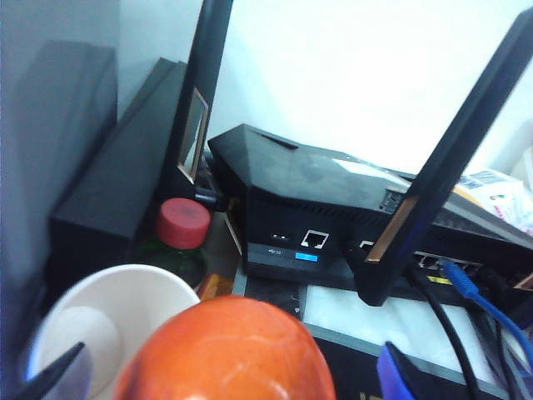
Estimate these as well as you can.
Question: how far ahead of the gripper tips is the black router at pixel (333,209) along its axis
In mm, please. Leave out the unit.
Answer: 140

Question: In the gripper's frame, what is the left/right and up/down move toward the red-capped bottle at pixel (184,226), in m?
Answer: left 0.041 / down 0.039

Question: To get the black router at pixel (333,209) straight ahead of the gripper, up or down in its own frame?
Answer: down

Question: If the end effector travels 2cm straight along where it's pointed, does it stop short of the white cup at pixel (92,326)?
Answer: yes

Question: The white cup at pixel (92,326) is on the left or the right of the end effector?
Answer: left

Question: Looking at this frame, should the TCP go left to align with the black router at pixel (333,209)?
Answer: no

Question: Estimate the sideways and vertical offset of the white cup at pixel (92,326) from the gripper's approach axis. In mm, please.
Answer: left 68 / down 49

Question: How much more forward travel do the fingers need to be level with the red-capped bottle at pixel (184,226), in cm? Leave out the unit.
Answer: 10.5

